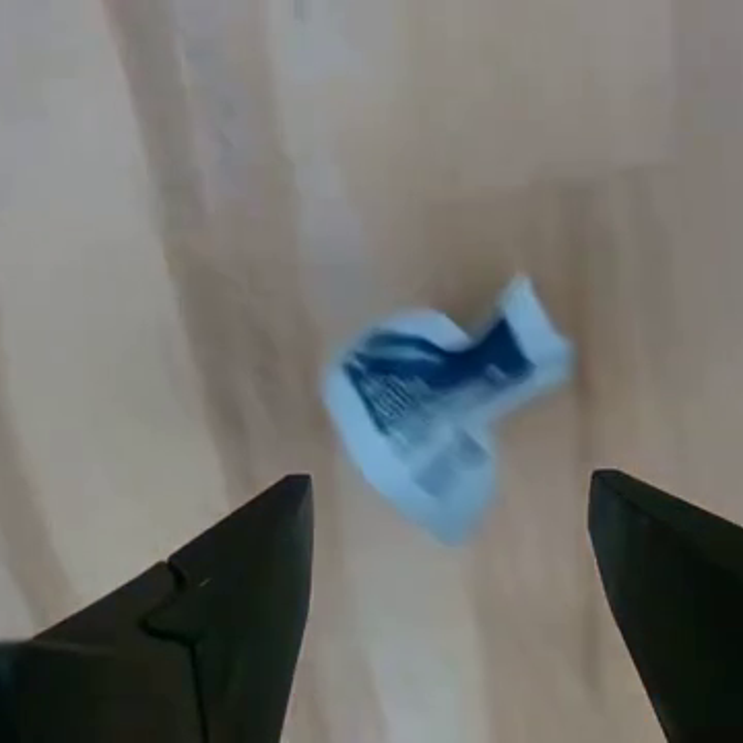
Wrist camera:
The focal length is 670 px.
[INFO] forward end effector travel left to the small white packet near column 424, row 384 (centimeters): 1.8
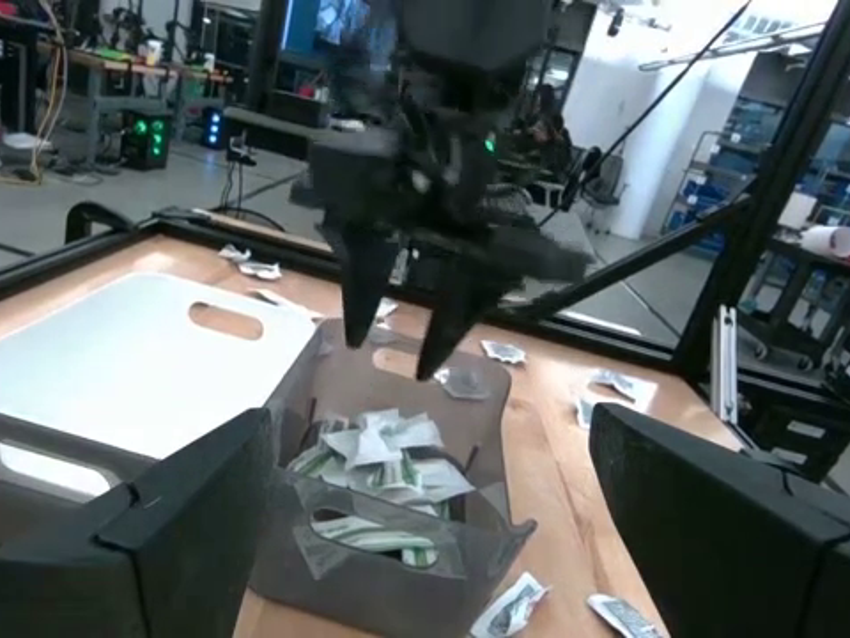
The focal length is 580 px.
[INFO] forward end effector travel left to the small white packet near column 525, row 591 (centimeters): 14.6
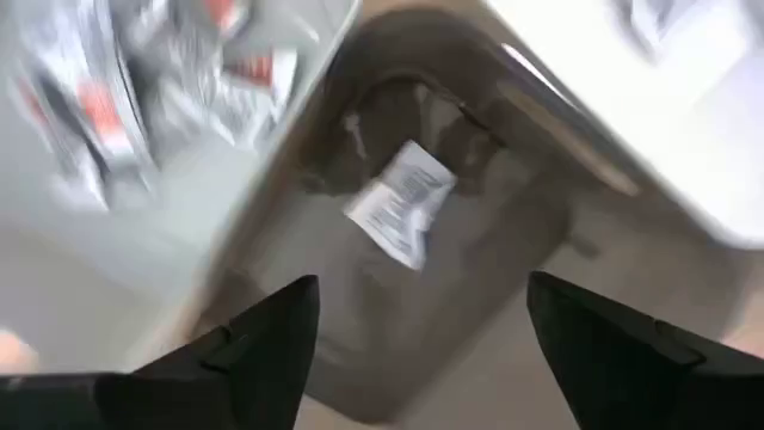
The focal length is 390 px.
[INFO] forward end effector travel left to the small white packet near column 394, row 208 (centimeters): 7.8
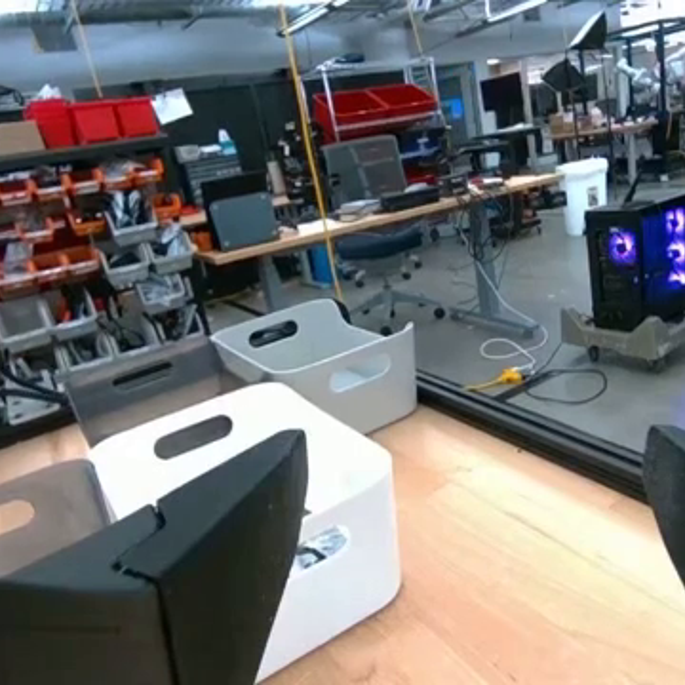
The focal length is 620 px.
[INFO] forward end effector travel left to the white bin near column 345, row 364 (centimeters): 38.3
